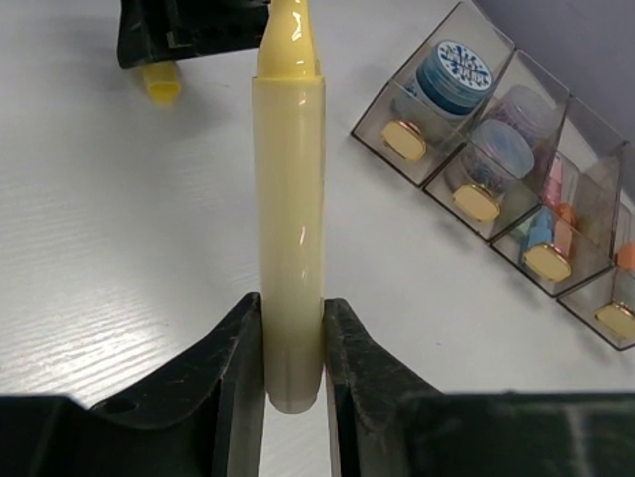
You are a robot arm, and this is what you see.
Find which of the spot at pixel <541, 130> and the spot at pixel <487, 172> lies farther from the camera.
the spot at pixel <541, 130>
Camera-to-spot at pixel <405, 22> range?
620 millimetres from the camera.
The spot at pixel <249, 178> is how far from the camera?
The depth is 387 millimetres.
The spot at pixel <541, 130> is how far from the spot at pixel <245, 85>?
The distance is about 280 millimetres.
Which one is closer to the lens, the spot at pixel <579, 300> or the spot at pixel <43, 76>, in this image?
The closer one is the spot at pixel <43, 76>.
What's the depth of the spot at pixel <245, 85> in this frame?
Approximately 437 millimetres.
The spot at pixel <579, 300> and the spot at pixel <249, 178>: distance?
I'd say 302 millimetres.
